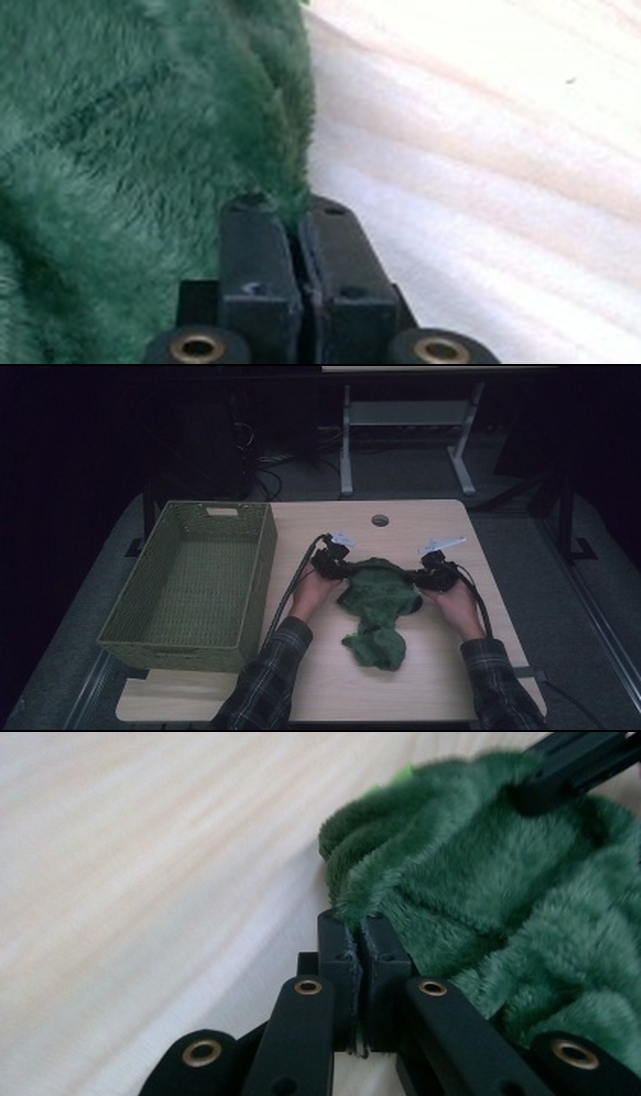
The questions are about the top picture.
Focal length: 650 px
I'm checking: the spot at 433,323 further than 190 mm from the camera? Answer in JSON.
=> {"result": false}
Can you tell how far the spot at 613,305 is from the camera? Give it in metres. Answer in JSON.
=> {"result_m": 0.137}
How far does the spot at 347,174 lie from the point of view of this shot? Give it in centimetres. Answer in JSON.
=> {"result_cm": 14.9}
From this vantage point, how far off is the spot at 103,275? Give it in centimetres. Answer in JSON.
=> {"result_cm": 10.5}
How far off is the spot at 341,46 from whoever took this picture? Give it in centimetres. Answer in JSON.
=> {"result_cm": 16.8}
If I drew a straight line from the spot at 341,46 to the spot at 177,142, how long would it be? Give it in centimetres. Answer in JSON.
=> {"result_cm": 6.8}
